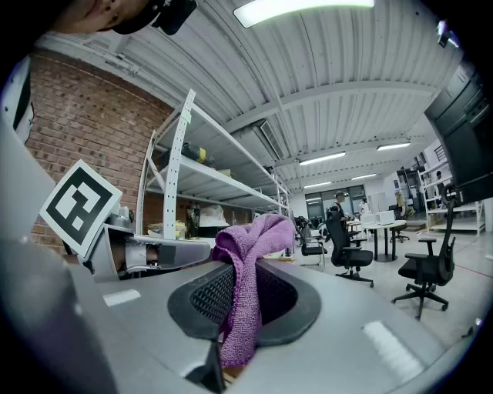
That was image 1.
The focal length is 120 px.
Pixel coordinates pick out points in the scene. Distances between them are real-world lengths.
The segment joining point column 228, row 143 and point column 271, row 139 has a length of 1.34 metres.
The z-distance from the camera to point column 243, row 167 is 1.47 metres.
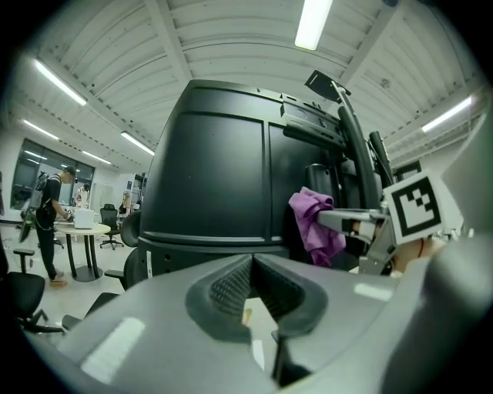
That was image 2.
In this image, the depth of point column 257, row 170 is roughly 0.27 metres.
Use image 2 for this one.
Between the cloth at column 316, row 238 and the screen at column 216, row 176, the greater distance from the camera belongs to the screen.
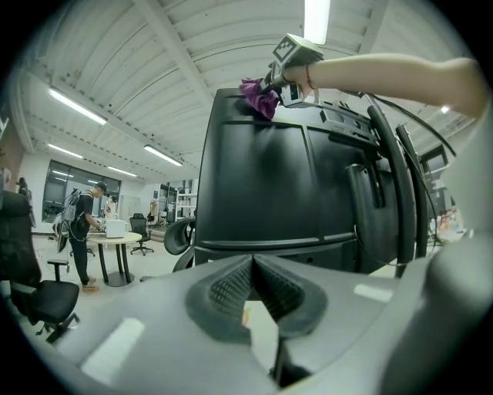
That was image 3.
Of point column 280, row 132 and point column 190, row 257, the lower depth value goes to point column 280, row 132.
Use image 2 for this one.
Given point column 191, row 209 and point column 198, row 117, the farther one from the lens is point column 198, row 117.
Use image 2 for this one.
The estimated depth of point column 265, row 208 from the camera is 0.25 metres.
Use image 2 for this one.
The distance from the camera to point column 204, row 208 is 0.23 metres.
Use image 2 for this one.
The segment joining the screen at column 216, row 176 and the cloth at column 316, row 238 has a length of 0.23 metres.
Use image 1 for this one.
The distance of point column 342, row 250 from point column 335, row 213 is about 0.55 metres.
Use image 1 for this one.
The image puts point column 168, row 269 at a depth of 0.11 metres.
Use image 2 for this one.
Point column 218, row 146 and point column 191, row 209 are 0.16 metres apart.
